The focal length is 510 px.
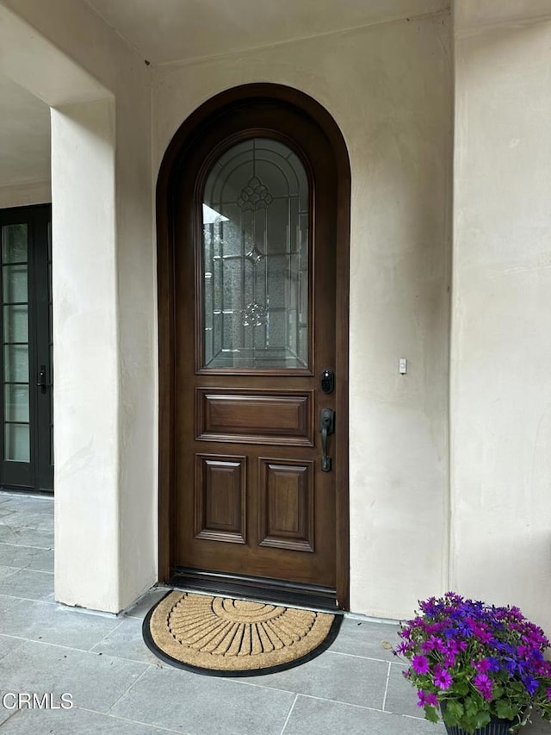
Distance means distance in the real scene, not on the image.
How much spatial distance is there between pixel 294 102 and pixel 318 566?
7.21 feet

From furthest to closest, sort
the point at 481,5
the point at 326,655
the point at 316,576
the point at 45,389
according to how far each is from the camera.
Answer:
the point at 45,389 > the point at 316,576 > the point at 326,655 > the point at 481,5

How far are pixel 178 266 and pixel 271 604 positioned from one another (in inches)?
67.9

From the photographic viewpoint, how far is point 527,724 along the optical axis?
1646 millimetres

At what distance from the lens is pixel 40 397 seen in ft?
14.3

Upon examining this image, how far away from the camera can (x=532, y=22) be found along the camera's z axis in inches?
65.3

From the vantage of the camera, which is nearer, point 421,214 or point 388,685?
point 388,685

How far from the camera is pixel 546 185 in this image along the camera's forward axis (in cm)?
166

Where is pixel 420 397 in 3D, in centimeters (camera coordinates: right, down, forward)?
(63, 13, 223)

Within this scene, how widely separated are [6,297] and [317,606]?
375cm

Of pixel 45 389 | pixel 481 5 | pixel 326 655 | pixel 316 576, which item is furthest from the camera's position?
pixel 45 389

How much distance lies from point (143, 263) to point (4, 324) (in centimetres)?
265

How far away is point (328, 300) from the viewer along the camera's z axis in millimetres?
2412

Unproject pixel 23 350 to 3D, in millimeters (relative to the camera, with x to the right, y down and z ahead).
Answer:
(-2203, -151, 4457)

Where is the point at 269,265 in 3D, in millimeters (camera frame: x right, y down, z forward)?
(-27, -498, 2500)

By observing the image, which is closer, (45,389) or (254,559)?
(254,559)

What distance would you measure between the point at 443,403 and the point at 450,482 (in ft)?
1.30

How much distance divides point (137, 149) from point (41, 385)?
2.60 metres

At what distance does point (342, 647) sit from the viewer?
2.08 metres

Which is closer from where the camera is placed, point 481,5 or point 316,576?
point 481,5

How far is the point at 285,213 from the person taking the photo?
2.48 meters

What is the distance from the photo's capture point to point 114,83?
2283 millimetres

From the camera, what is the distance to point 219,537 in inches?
103
